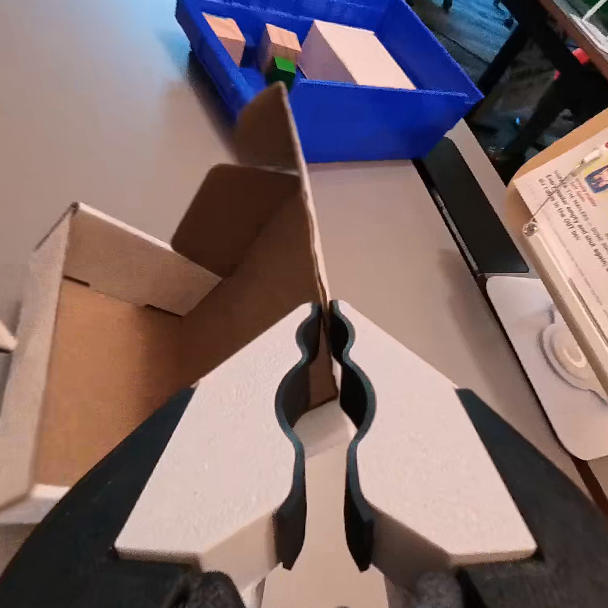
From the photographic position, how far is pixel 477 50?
133.15 inches

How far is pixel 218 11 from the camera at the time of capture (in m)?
0.529

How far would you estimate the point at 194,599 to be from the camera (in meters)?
0.055

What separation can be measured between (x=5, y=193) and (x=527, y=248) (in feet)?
1.438

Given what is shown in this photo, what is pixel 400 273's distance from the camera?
0.469 meters

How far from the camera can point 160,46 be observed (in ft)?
1.721

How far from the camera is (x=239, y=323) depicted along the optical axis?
25.8 cm

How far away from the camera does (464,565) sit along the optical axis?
0.058 metres

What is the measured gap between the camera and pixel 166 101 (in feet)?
1.561

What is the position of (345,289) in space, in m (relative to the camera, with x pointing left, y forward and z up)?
(-0.042, 0.423, 0.011)

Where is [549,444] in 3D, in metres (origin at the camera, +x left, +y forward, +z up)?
(-0.245, 0.410, -0.142)

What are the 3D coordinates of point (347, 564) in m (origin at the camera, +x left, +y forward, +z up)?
(-0.030, 0.277, -0.176)

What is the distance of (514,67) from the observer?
2439 mm
